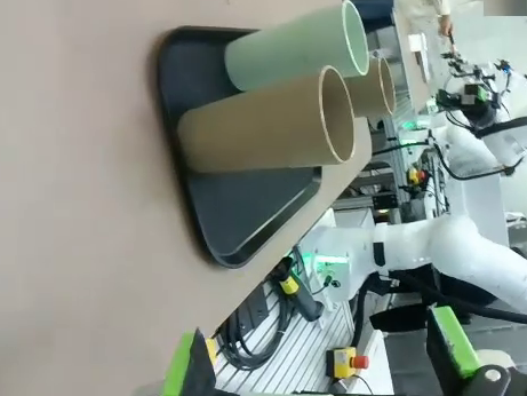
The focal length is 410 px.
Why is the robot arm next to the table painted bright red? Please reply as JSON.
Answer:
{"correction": "The robot arm next to the table is not red; it is white."}
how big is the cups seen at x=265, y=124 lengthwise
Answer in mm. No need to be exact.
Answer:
Probably 166 mm.
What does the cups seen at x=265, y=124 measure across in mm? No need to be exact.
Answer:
The cups seen at x=265, y=124: about 71 mm.
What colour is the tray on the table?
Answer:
Black
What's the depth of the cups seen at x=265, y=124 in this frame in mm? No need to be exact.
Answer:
Maybe 333 mm.
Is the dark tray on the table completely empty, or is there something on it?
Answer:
There are cups on it
